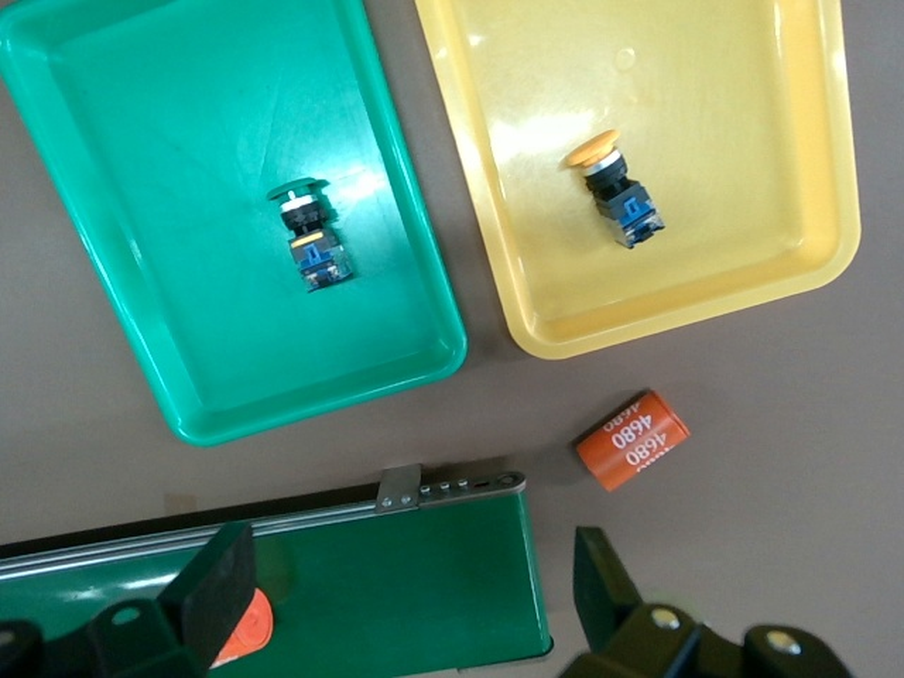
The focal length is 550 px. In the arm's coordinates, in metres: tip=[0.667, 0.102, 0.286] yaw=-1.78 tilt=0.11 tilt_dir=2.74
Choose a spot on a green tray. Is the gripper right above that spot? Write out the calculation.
Green tray: pixel (167, 109)
Going straight down, the gripper lands at: (445, 341)
Gap right in the image ≈ -0.204 m
Gap up in the image ≈ 0.175 m
Image right, in the arm's axes = (cos(yaw), sin(yaw)) = (cos(-1.78), sin(-1.78)) = (-0.208, -0.978)
Image up, in the arm's axes = (-sin(yaw), cos(yaw)) = (0.978, -0.208)
Move = gap right × image right + gap up × image up = -0.204 × (-0.208, -0.978) + 0.175 × (0.978, -0.208) = (0.214, 0.163) m
Goal = tip + move = (0.667, 0.102) + (0.214, 0.163) = (0.881, 0.265) m
Length of the move = √(0.214² + 0.163²) = 0.269 m
Lined up (within 0.02 m)? 0.269 ≥ 0.02, so no
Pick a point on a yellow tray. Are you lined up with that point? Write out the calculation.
Yellow tray: pixel (723, 95)
Going straight down, the gripper lands at: (445, 341)
Gap right in the image ≈ 0.203 m
Gap up in the image ≈ 0.180 m
Image right, in the arm's axes = (cos(yaw), sin(yaw)) = (cos(-1.78), sin(-1.78)) = (-0.208, -0.978)
Image up, in the arm's axes = (-sin(yaw), cos(yaw)) = (0.978, -0.208)
Move = gap right × image right + gap up × image up = 0.203 × (-0.208, -0.978) + 0.180 × (0.978, -0.208) = (0.134, -0.236) m
Goal = tip + move = (0.667, 0.102) + (0.134, -0.236) = (0.801, -0.134) m
Length of the move = √(0.134² + (-0.236)²) = 0.271 m
Lined up (within 0.02 m)? 0.271 ≥ 0.02, so no
